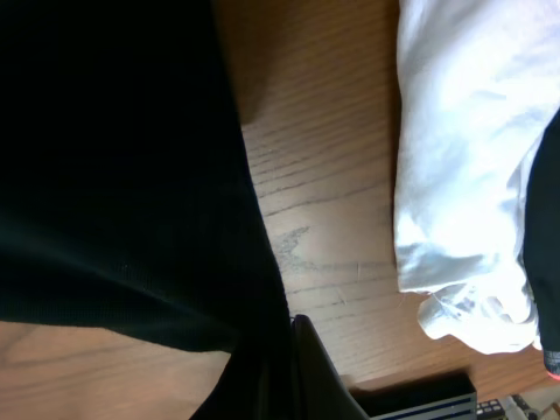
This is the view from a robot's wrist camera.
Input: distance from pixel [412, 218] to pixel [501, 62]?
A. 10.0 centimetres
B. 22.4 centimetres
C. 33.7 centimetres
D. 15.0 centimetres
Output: A. 10.0 centimetres
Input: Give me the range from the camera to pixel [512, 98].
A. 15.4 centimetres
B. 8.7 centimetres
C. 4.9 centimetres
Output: A. 15.4 centimetres
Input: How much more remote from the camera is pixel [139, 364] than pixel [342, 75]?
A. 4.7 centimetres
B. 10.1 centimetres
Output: B. 10.1 centimetres
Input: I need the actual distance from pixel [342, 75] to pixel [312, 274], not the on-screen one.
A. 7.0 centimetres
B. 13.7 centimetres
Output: B. 13.7 centimetres
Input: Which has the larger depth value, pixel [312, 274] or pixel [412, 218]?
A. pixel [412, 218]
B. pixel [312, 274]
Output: B. pixel [312, 274]
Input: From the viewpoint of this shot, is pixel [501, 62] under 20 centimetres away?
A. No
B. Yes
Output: B. Yes
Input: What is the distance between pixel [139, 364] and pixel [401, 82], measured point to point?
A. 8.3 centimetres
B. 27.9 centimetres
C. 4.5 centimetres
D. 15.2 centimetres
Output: B. 27.9 centimetres
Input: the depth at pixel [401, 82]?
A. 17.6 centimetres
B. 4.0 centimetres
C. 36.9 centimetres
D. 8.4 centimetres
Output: A. 17.6 centimetres
